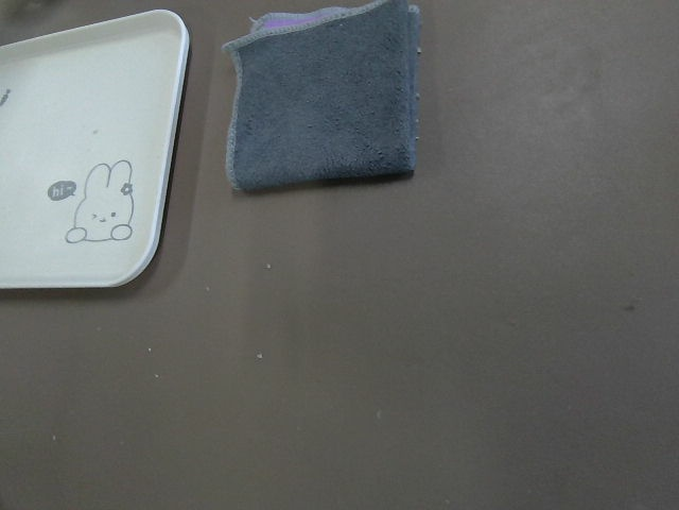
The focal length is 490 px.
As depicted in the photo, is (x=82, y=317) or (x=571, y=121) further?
(x=82, y=317)

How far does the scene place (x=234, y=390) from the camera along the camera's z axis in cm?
29.4

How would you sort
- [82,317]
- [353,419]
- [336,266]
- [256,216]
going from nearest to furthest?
[353,419]
[336,266]
[256,216]
[82,317]

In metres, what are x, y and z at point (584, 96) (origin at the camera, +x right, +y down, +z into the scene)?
(0.135, -0.088, 0.273)

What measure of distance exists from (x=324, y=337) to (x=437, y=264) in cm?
7.8

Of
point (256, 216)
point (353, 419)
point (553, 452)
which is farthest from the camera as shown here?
point (256, 216)

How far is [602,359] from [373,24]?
23.8 centimetres

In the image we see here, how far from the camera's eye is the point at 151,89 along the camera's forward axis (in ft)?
1.235

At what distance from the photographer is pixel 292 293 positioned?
0.298m

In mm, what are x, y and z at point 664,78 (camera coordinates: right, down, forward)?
(174, -94, 262)

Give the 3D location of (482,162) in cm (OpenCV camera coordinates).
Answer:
(8.1, -5.2, 28.2)

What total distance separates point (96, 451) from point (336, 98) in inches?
10.73

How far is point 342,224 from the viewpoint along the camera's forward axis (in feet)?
0.983

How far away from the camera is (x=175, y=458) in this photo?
0.294 m

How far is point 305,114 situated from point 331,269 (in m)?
0.103

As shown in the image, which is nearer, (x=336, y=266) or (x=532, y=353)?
(x=532, y=353)

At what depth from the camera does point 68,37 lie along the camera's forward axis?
1.382 ft

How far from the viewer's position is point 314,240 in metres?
0.303

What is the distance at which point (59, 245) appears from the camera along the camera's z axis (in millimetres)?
365

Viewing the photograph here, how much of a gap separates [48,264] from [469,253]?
0.995 feet

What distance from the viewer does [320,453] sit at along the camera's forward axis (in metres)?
0.268

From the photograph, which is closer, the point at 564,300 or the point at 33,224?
the point at 564,300

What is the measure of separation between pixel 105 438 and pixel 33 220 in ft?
0.596
